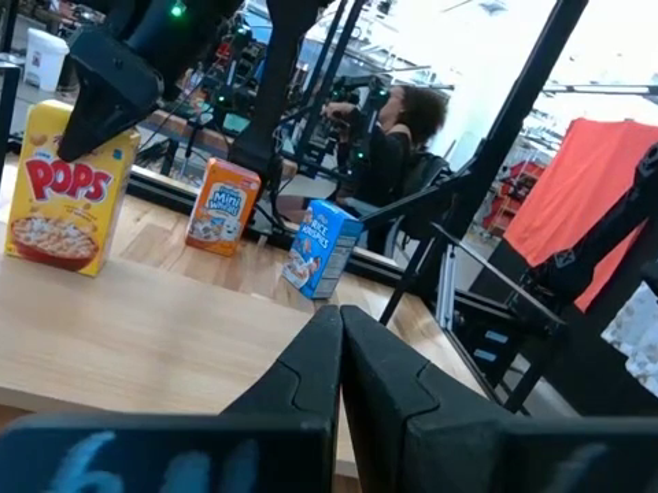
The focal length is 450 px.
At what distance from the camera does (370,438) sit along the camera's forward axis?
0.252ft

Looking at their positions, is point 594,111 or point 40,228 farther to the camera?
point 594,111

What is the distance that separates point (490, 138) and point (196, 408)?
65.1cm

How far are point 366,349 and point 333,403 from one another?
21mm

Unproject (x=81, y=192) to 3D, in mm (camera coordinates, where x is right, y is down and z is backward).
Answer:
(-194, -43, -336)

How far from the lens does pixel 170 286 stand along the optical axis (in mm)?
405

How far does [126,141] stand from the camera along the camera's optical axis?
1.088 feet

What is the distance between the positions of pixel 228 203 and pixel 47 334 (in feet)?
1.170

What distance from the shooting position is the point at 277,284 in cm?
62.3

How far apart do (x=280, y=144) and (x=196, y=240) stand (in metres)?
0.196

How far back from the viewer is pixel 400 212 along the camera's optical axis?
775mm

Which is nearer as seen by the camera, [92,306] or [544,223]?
[92,306]

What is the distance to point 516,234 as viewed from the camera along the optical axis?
3658 millimetres

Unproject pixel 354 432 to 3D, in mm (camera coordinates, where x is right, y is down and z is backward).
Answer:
(5, 37, -88)

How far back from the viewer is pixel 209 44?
33.3 cm

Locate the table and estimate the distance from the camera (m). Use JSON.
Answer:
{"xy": [150, 318], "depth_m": 0.345}

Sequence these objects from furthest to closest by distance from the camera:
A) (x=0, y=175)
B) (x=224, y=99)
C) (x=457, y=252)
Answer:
(x=224, y=99)
(x=457, y=252)
(x=0, y=175)

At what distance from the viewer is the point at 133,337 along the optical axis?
0.315 metres
